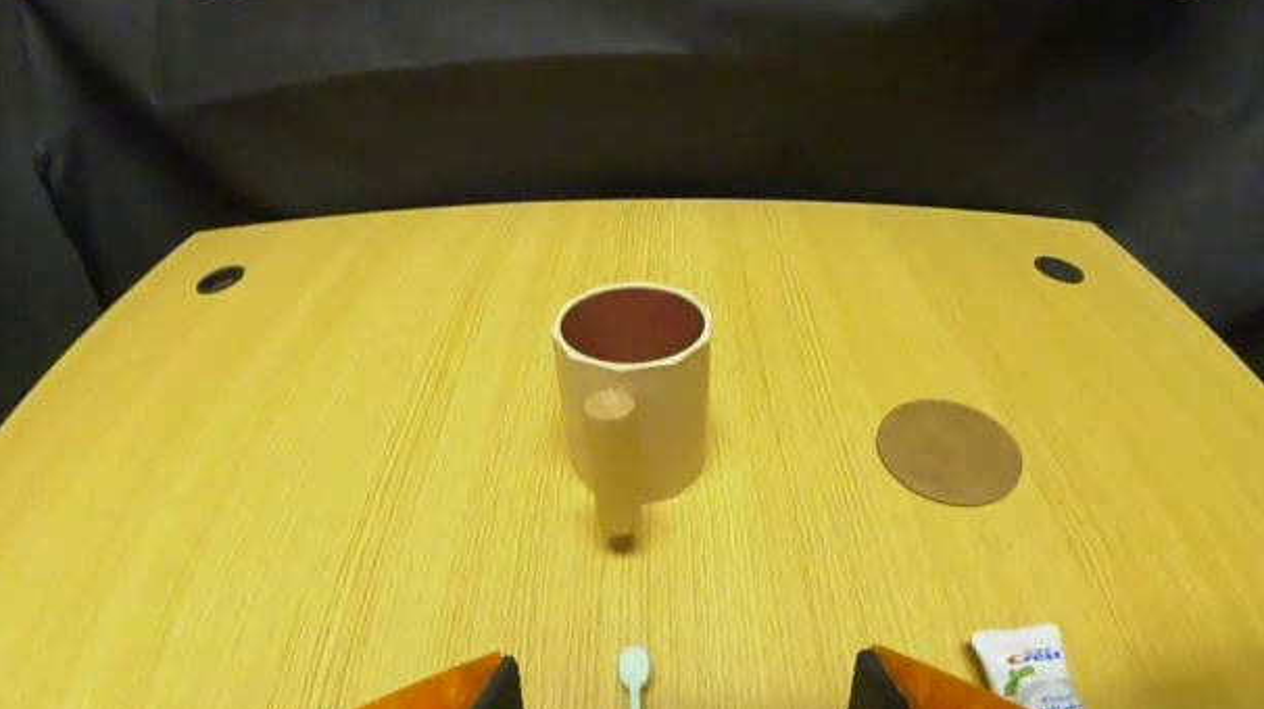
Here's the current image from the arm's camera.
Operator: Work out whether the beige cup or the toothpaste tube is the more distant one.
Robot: beige cup
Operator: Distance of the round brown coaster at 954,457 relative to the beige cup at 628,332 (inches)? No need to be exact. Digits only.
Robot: 7
